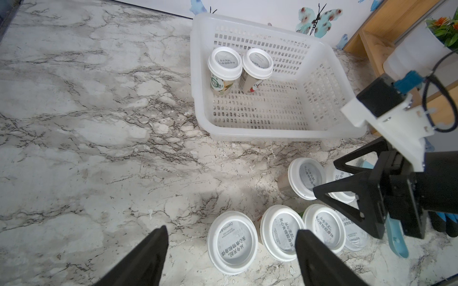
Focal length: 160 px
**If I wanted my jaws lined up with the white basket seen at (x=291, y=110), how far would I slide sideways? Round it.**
Right 16 cm.

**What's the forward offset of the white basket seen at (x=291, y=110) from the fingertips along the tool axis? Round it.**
36 cm.

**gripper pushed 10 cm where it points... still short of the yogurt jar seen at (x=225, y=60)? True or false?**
True.

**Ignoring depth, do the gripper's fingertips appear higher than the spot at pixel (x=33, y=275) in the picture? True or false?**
True.

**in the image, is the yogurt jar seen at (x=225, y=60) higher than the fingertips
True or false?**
True.

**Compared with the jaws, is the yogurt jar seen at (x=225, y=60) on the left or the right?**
Left.

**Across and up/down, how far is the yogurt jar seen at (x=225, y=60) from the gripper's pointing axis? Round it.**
Left 1 cm, then up 9 cm.

